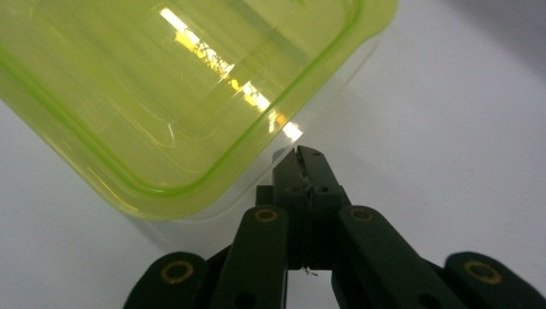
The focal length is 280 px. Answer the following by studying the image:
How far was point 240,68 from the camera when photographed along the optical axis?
4.87 inches

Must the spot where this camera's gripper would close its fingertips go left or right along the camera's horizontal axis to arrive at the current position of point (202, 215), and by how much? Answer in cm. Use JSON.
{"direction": "left", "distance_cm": 3.5}

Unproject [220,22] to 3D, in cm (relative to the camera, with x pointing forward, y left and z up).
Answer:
(13.1, 2.4, 6.2)

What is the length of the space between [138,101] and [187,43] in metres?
0.034

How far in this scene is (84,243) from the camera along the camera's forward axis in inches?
4.74

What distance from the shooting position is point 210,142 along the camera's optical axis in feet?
0.381

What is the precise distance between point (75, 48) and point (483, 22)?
0.668 ft

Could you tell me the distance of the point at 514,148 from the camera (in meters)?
0.139

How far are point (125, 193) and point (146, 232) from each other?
0.025 meters

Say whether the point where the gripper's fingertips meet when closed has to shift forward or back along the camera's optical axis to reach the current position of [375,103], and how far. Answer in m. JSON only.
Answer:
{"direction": "forward", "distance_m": 0.027}

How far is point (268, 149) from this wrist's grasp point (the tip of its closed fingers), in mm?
13

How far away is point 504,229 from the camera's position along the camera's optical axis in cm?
13.1

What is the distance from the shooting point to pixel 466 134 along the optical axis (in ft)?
0.455

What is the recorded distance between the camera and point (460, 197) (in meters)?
0.133

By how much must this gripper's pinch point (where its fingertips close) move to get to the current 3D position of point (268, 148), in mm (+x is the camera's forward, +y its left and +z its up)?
(0, 10, 9)

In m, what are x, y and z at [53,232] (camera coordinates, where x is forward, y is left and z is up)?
(0.120, 0.095, -0.034)

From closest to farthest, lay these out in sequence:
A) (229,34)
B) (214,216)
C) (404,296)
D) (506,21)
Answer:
(404,296) < (214,216) < (229,34) < (506,21)

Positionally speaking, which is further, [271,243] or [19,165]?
[19,165]

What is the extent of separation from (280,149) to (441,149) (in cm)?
8.3

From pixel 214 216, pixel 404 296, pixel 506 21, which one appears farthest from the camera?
pixel 506 21

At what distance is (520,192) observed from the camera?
135 mm

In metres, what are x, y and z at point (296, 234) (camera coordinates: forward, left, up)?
(0.077, -0.007, -0.022)

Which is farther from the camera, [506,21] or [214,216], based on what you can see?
[506,21]

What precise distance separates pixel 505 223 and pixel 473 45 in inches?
3.62

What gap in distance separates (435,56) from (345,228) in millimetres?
125

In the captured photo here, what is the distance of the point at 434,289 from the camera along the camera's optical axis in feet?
0.157

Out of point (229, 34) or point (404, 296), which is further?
point (229, 34)
